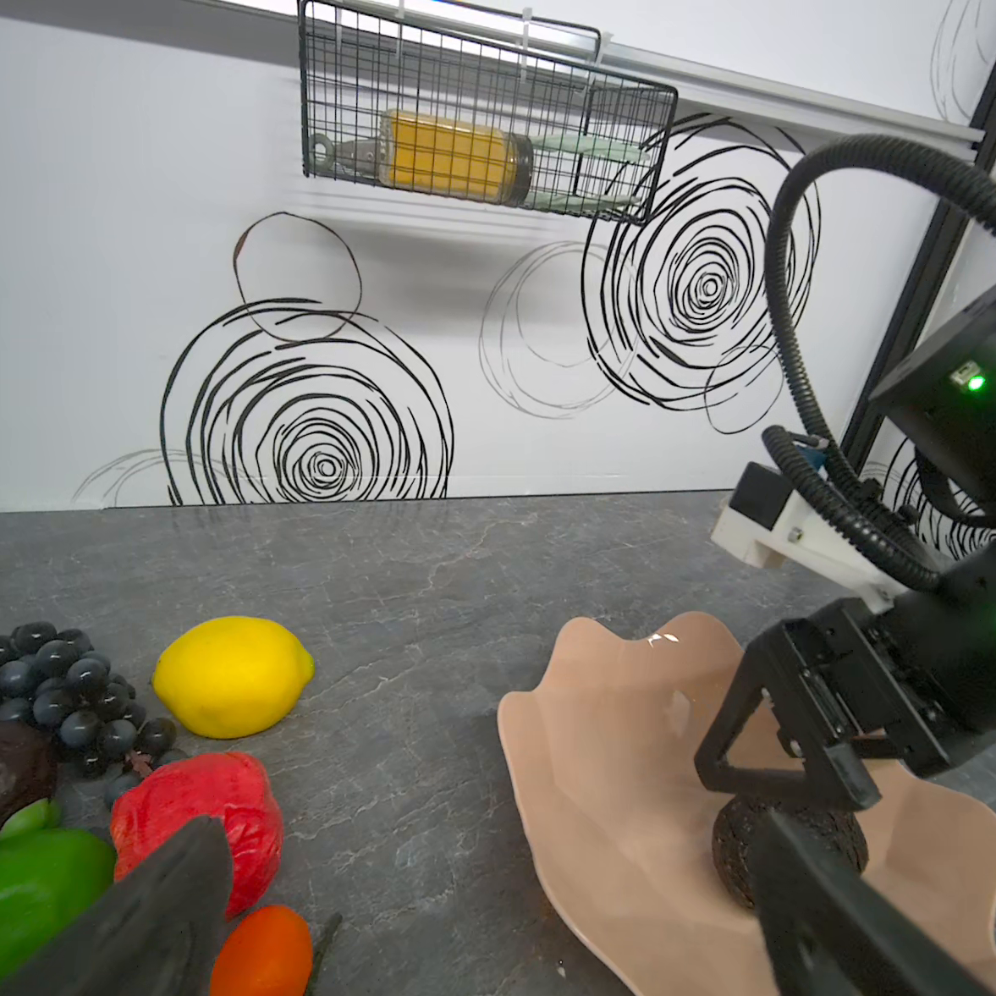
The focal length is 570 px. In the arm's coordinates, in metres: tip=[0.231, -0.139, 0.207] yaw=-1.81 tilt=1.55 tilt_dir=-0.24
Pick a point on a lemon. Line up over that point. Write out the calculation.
Lemon: at (235, 671)
Going straight down, the gripper lands: below the picture
Offset right in the picture ≈ -0.129 m
Offset up in the picture ≈ 0.198 m
Picture right, in the arm's axes = (cos(yaw), sin(yaw)) = (cos(-1.81), sin(-1.81)) = (-0.237, -0.972)
Picture up, in the arm's axes = (-sin(yaw), cos(yaw)) = (0.972, -0.237)
Move = offset right * picture right + offset up * picture up = -0.129 * (-0.237, -0.972) + 0.198 * (0.972, -0.237) = (0.223, 0.078) m
New position = tip + move = (0.231, -0.139) + (0.223, 0.078) = (0.454, -0.061) m
Distance to move = sqrt(0.223^2 + 0.078^2) = 0.236 m
Lined up to begin with (within 0.02 m)? 0.236 >= 0.02, so no
